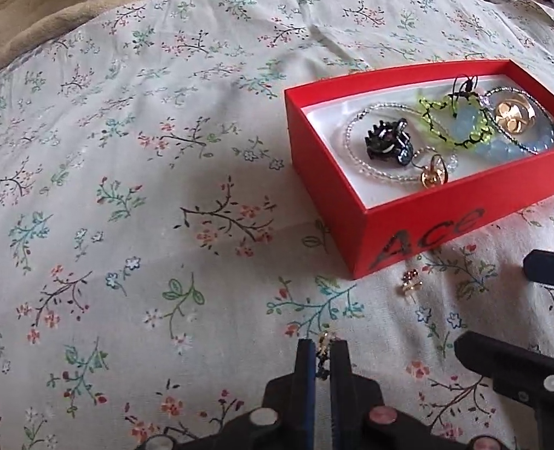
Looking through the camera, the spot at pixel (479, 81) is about seven inches away.
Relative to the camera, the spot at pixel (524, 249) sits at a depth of six inches.
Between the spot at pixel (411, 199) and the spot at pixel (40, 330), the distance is eight inches.
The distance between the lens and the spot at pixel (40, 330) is six inches.
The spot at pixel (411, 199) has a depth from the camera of five inches.
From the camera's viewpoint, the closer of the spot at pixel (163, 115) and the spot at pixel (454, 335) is the spot at pixel (454, 335).
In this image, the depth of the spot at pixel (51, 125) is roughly eleven inches.
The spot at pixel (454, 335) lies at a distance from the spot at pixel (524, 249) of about three inches.
